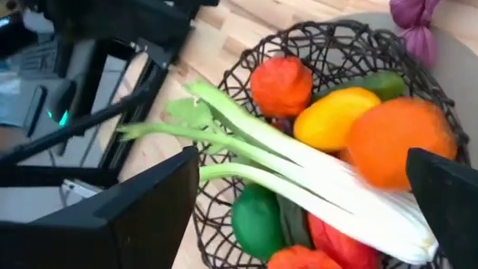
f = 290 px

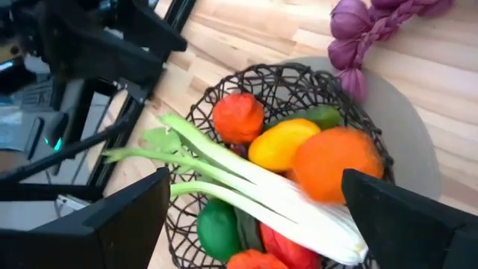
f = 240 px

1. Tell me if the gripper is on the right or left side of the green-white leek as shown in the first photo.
left
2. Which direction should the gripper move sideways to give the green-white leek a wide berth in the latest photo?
left
